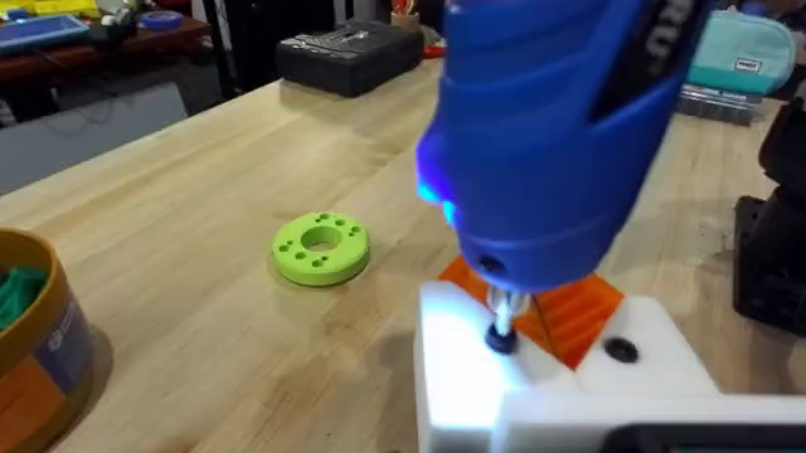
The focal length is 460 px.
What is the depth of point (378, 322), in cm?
37.1
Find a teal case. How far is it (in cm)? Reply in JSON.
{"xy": [743, 63], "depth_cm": 67.1}
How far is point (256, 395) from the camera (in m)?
0.32
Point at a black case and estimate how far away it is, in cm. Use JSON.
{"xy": [343, 62], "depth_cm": 70.8}
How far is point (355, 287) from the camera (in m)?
0.40
